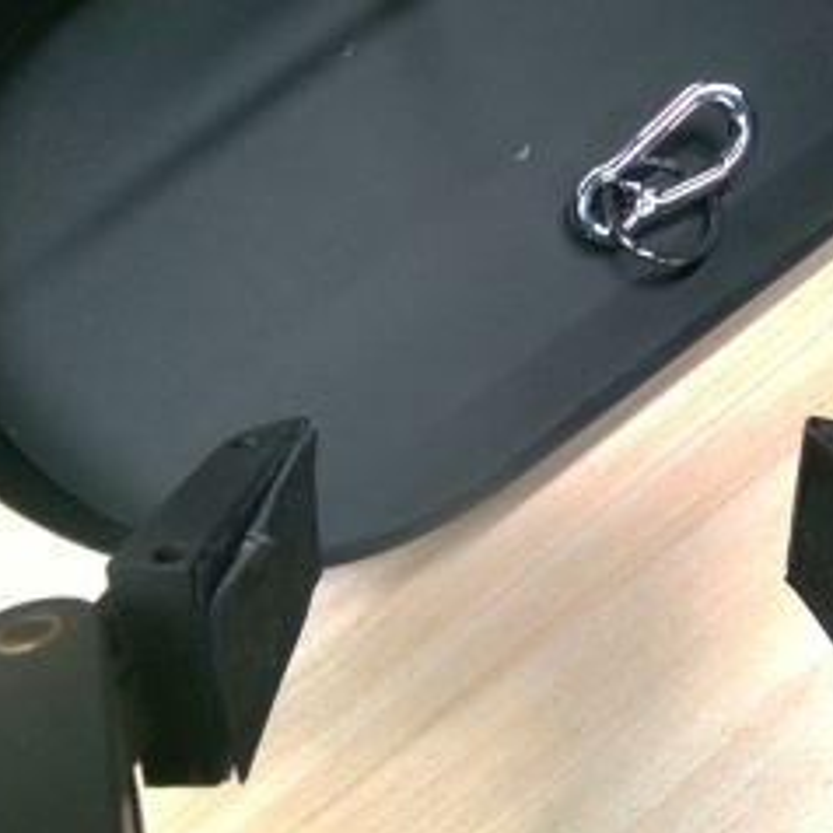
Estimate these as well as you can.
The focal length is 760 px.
Not the length, the width: how wide is the silver carabiner? (Unit: centimetres)
Answer:
2.1cm, roughly.
Need the silver carabiner's length. (Unit: centimetres)
Answer:
5.1cm end to end.
Along the viewing direction, how far away is the silver carabiner? (Unit: centimetres)
Answer:
Close to 18.4cm.
